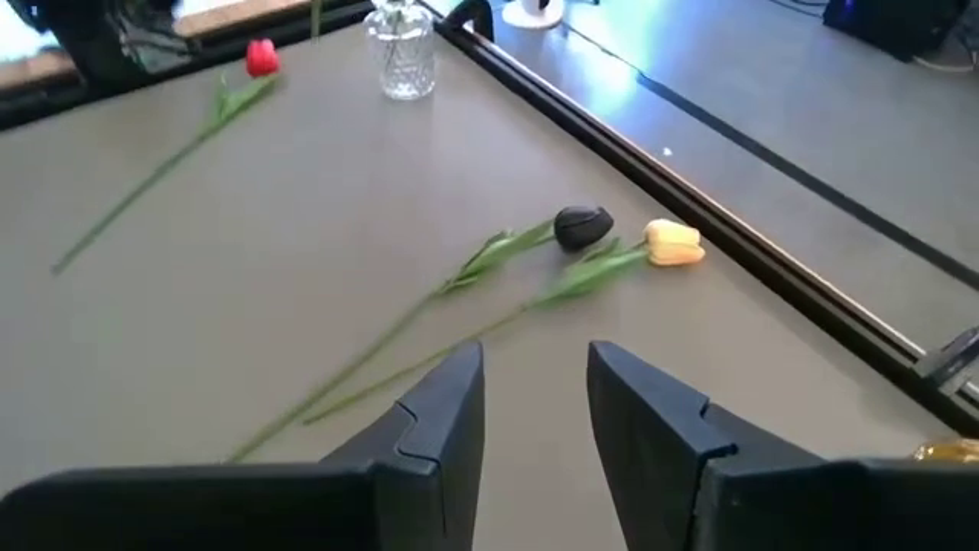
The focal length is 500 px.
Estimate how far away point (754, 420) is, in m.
0.320
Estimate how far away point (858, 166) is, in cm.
183.7
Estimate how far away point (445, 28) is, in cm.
63.2
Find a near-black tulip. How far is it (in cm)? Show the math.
Pixel: (582, 227)
Endpoints: (554, 228), (611, 228)
Span in pixels = 611 - 554 = 57 px
True span ≈ 4.5 cm
Distance from the camera = focal length · true span / span in pixels = 500 · 4.5 / 57 = 39.5 cm
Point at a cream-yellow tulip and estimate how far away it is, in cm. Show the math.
Pixel: (672, 242)
Endpoints: (644, 242), (699, 242)
Span in pixels = 699 - 644 = 55 px
True span ≈ 4.3 cm
Distance from the camera = focal length · true span / span in pixels = 500 · 4.3 / 55 = 39.1 cm
